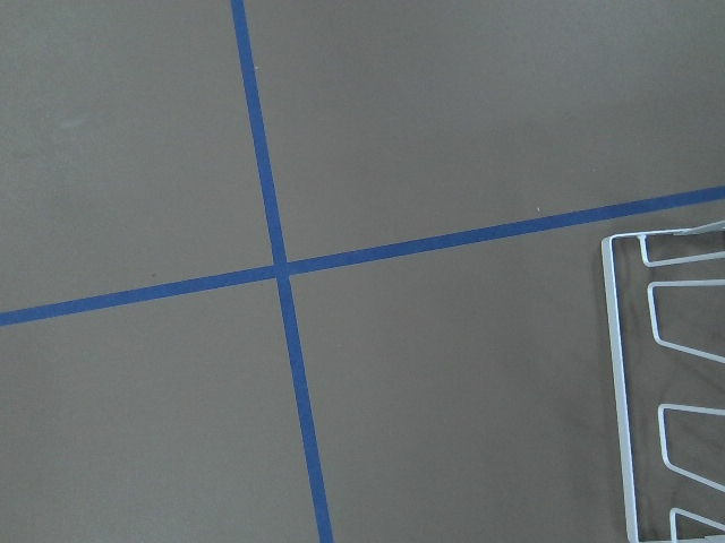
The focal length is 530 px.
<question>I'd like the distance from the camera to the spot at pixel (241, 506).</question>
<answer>39.7 centimeters</answer>
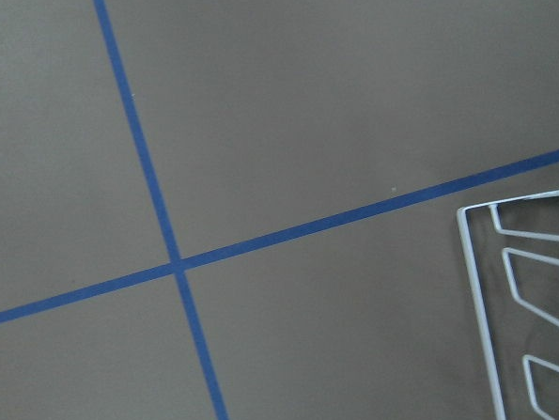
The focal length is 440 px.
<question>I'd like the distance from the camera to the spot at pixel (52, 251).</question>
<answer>40.4 centimeters</answer>
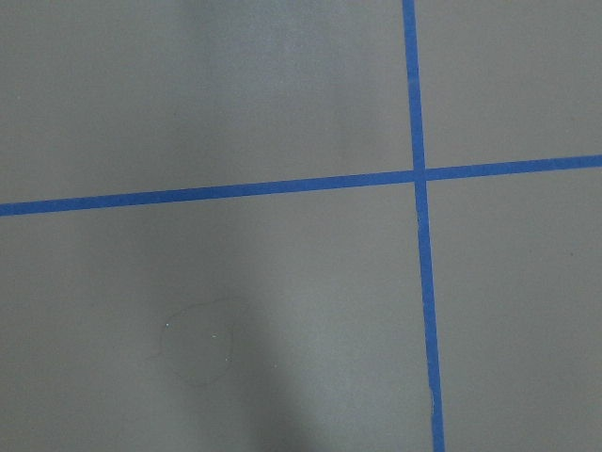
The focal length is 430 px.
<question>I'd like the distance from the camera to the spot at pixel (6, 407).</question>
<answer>36.9 centimeters</answer>
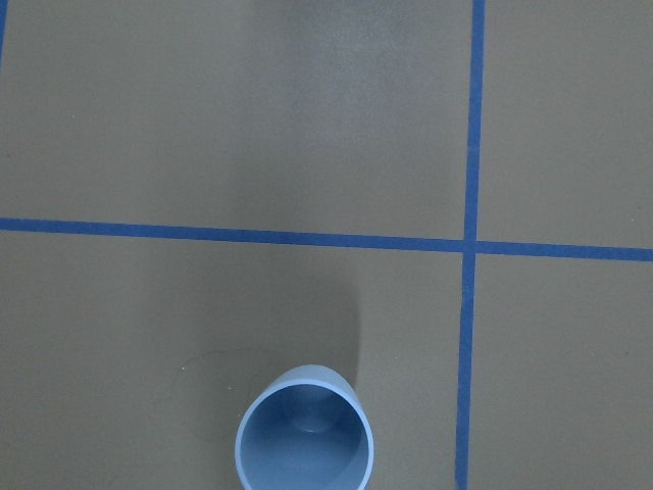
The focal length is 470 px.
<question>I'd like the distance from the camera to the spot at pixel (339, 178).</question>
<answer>38.3 centimeters</answer>
